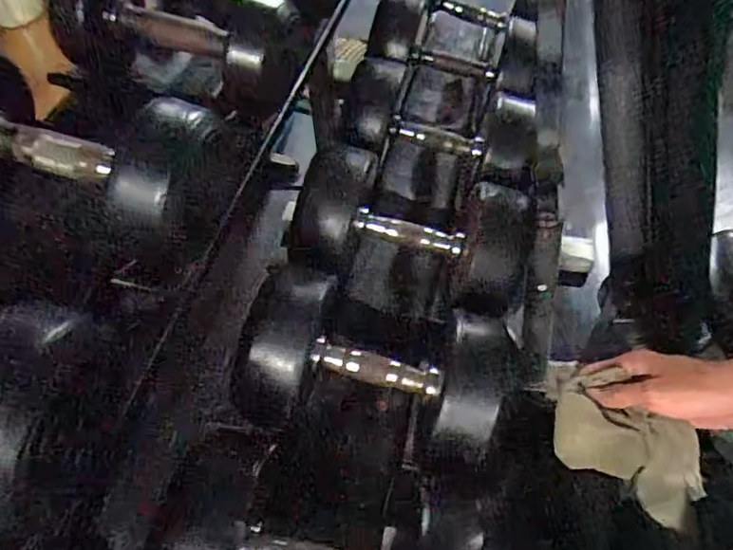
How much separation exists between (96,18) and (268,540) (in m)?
0.556

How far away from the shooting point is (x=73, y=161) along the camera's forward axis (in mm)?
469

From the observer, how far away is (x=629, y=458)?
48.0cm

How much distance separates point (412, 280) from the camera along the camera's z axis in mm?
783

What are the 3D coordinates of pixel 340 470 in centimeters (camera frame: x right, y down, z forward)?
(-3.1, 23.5, 68.9)

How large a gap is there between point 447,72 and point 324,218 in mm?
517

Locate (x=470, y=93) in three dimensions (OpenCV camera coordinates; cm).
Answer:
(20.6, -36.0, 113.8)

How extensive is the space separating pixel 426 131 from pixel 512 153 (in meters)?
0.148

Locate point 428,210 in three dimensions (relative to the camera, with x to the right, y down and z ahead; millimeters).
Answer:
(105, -109, 966)

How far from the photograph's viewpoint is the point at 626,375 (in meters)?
0.478

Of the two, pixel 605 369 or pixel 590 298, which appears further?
pixel 590 298

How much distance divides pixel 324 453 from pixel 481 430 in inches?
8.32

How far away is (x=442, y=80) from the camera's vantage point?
1.115m

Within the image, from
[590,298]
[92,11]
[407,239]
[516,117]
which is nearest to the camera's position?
[92,11]

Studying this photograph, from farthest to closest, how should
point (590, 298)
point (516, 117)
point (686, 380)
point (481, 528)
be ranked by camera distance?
1. point (590, 298)
2. point (516, 117)
3. point (481, 528)
4. point (686, 380)

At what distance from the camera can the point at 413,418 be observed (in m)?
0.710

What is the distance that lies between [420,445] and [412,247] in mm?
258

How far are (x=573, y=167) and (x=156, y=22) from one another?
1.335 metres

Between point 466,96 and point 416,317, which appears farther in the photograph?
point 466,96

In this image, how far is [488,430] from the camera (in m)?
0.578

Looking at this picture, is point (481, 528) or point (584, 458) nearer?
point (584, 458)

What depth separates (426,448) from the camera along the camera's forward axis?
2.296 ft

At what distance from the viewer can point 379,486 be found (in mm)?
691
